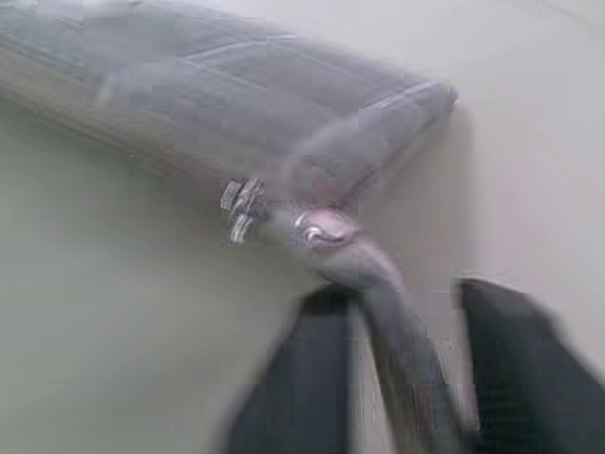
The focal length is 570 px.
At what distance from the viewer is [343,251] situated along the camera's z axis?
8.5 centimetres

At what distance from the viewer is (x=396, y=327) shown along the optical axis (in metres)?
0.078

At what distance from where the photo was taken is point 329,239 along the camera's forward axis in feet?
0.283

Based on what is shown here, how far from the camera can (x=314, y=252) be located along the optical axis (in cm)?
8.5

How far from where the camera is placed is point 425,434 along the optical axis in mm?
76

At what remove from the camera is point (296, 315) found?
7.6cm

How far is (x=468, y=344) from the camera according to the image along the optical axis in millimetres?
75
